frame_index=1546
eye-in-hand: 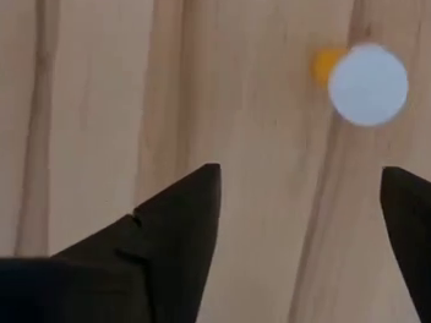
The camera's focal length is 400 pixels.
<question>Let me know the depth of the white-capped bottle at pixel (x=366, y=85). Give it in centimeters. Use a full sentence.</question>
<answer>The distance between the lens and the white-capped bottle at pixel (x=366, y=85) is 13.5 cm.</answer>
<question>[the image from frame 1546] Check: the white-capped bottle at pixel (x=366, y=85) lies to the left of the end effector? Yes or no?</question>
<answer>no</answer>
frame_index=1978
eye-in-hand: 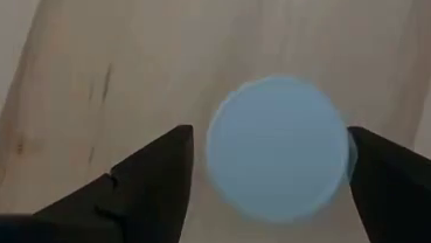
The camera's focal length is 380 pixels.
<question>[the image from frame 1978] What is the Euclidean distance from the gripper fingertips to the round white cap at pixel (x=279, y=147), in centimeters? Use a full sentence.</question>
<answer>From the fingertips, the distance to the round white cap at pixel (x=279, y=147) comes to 3.6 cm.</answer>
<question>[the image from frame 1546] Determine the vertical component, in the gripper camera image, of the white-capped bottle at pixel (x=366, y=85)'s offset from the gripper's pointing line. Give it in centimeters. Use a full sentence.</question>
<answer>The up/down move of the end effector in its own frame that lines it up with the white-capped bottle at pixel (x=366, y=85) is 2.0 cm up.</answer>
